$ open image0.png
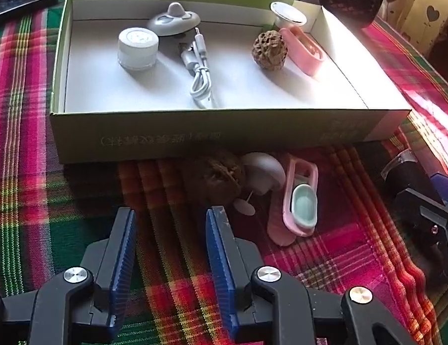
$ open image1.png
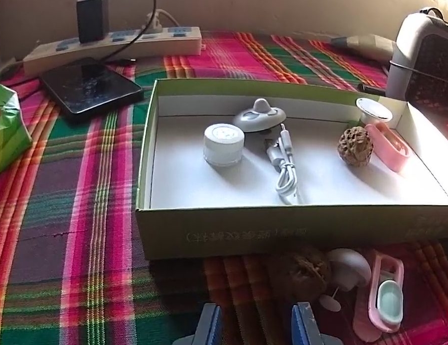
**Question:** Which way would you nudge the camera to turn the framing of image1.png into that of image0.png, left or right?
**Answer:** right

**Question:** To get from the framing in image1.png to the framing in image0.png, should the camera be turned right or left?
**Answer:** right

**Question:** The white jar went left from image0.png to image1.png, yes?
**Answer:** no

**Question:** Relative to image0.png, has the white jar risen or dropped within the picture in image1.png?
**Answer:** dropped

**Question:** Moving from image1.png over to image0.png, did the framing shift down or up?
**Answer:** down

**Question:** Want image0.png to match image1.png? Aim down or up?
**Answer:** up

